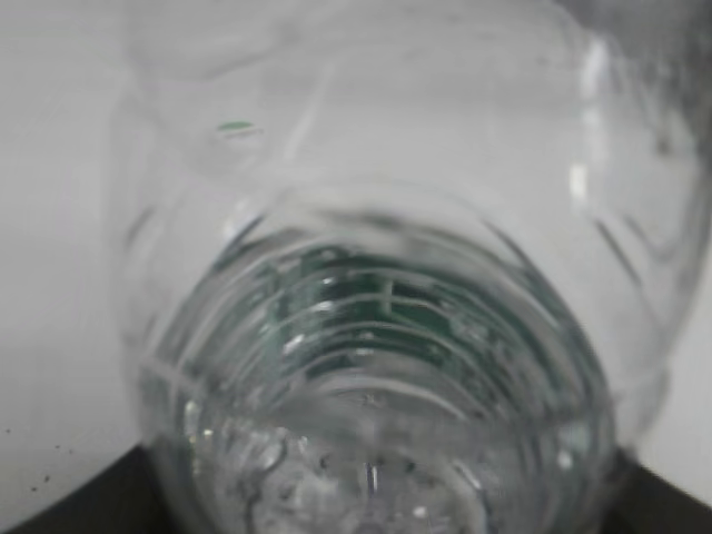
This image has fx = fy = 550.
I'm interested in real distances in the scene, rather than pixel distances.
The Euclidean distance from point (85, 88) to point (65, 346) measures 183 millimeters.
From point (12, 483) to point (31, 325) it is 56 millimeters.
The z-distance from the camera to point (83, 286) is 198 millimeters.
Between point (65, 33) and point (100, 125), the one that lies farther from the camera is point (65, 33).
